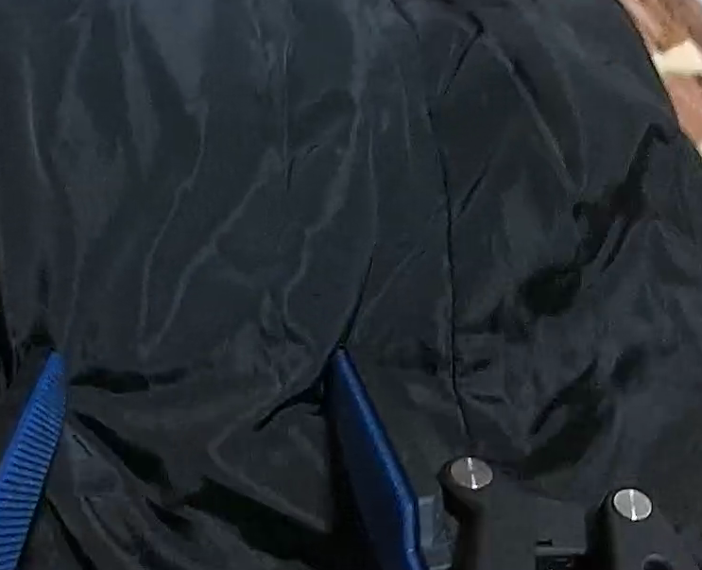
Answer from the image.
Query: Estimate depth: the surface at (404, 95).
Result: It's roughly 13.8 cm from the lens.
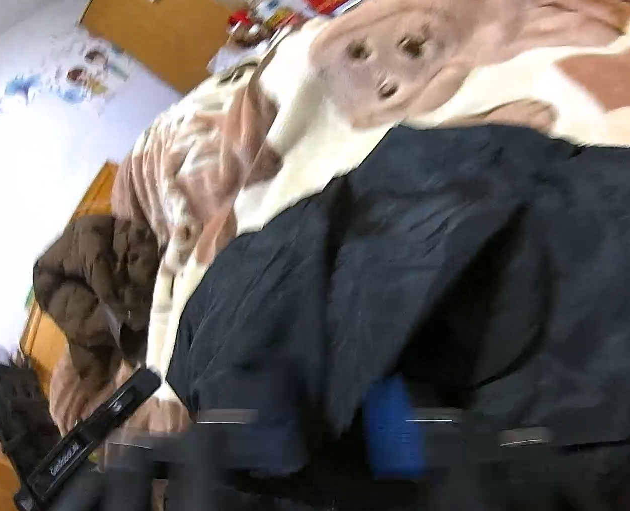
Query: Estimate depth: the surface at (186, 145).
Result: It's roughly 60.4 cm from the lens.
